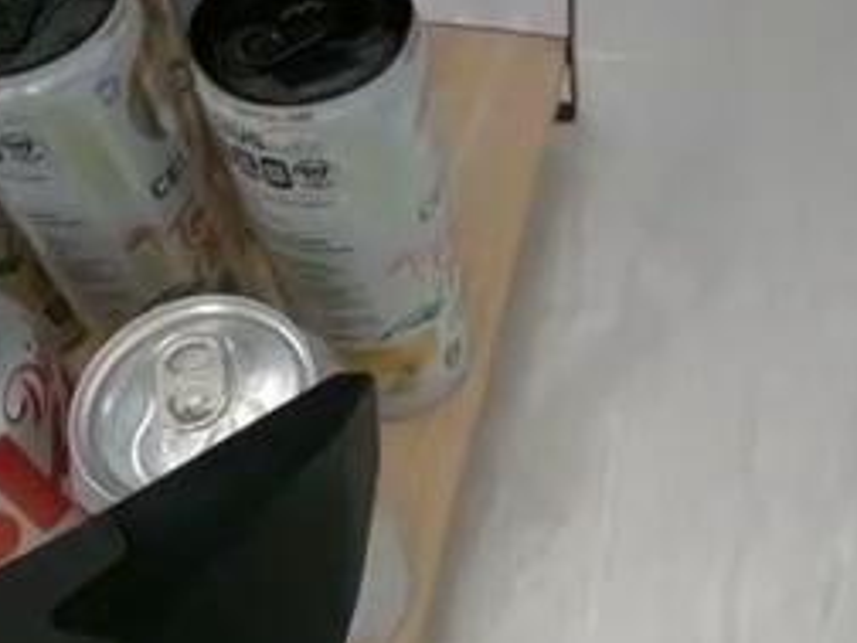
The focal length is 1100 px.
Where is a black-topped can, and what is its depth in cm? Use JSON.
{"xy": [307, 28], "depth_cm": 26.2}
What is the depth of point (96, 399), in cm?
24.0
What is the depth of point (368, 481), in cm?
10.2
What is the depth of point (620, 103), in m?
0.520
